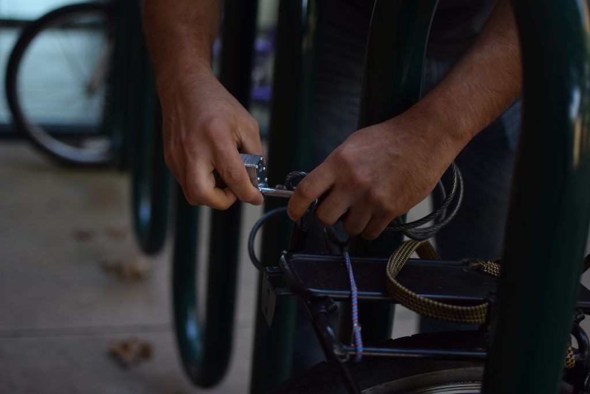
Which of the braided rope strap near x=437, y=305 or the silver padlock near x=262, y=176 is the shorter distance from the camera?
the braided rope strap
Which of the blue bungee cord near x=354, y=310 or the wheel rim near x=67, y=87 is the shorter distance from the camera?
the blue bungee cord
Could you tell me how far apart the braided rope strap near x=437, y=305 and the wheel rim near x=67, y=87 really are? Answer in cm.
roughly 341.8 cm
